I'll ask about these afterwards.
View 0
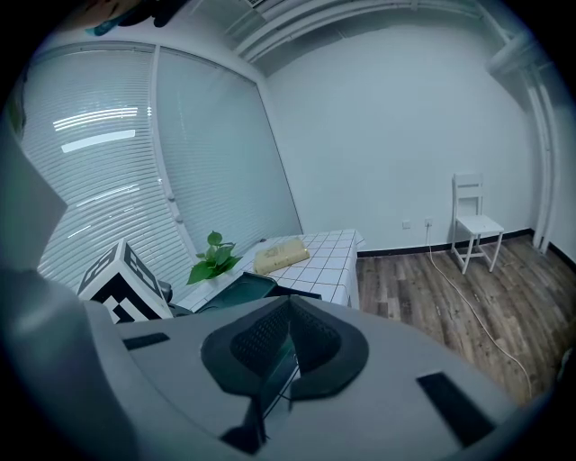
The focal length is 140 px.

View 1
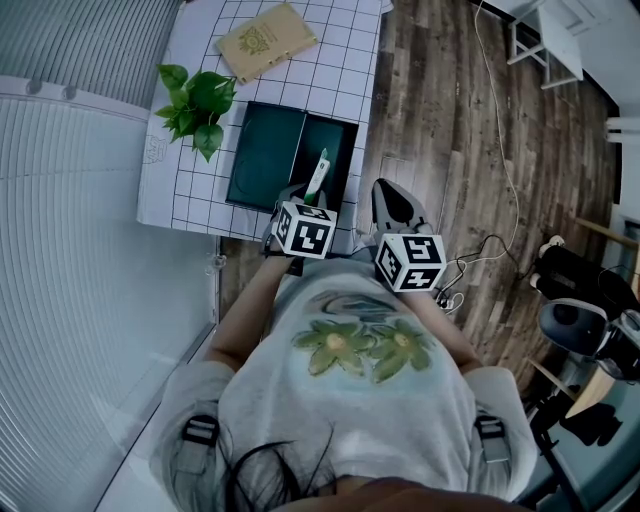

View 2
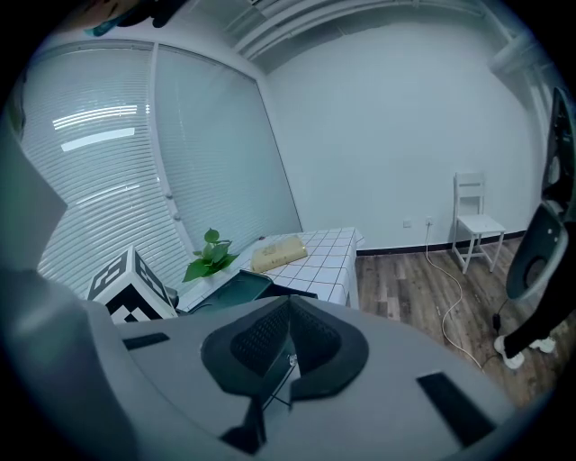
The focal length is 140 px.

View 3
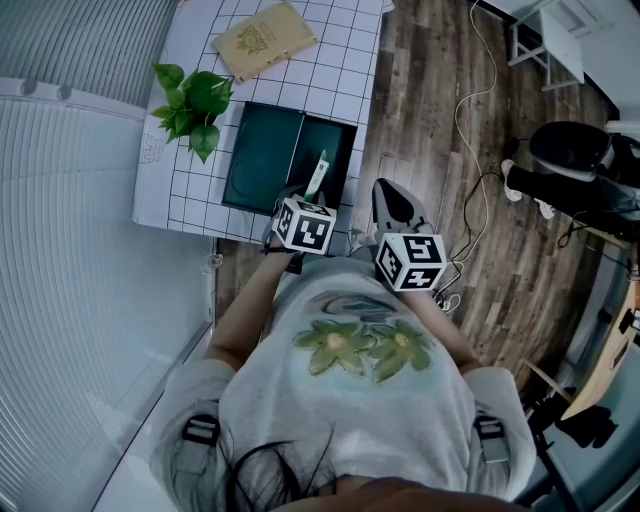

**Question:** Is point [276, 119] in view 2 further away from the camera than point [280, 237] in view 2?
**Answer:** Yes.

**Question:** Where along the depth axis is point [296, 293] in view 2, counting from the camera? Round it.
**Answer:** The depth is 29 cm.

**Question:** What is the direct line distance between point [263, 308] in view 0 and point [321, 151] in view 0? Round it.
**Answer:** ~151 cm

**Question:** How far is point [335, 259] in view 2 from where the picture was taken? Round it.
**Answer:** Depth: 45 cm.

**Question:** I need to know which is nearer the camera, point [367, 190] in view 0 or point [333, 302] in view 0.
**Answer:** Point [333, 302] in view 0 is closest.

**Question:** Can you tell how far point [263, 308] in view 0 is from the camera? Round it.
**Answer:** Depth: 8 cm.

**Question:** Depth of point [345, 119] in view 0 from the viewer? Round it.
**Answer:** Point [345, 119] in view 0 sits about 109 cm away.

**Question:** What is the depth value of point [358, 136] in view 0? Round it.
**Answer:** Somewhere near 112 cm.

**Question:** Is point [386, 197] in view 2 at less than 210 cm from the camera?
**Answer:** Yes.

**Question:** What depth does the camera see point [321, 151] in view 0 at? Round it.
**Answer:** The camera is 127 cm from point [321, 151] in view 0.

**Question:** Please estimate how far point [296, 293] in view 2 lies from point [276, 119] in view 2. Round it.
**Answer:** Estimated: 167 cm.

